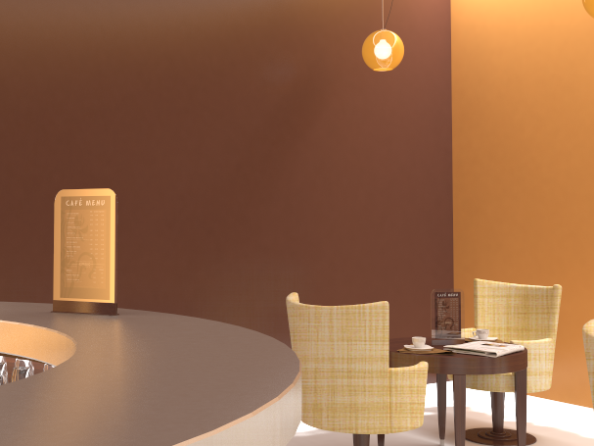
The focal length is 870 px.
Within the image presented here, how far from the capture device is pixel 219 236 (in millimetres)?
5914

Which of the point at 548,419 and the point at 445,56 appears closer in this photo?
the point at 548,419

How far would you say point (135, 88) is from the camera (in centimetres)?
538

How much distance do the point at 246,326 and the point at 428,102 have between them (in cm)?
255

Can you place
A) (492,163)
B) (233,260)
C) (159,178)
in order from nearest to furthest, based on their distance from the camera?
(159,178)
(233,260)
(492,163)

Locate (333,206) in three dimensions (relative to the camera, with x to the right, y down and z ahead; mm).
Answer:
(272, -128, 6641)

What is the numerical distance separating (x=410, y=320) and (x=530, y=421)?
48.5 inches

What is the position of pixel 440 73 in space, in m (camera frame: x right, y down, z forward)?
(1.21, -1.26, 7.38)

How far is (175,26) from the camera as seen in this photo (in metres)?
5.64

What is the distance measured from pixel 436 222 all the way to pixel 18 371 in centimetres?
522

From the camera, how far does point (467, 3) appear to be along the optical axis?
7.31 meters

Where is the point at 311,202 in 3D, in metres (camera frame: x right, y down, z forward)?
(0.11, -0.15, 6.50)

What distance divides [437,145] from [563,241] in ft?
4.41

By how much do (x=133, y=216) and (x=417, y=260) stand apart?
2.73 meters

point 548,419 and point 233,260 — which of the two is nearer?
point 233,260

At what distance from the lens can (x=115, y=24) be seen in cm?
526

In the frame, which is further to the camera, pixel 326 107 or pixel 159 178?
pixel 326 107

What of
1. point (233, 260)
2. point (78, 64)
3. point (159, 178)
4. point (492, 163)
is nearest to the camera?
point (78, 64)

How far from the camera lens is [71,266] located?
9.44 ft

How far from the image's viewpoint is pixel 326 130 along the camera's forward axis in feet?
21.7

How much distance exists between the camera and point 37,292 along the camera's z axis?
4.80 meters

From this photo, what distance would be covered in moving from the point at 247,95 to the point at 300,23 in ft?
2.58

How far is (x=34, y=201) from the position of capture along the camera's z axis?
4.78 m
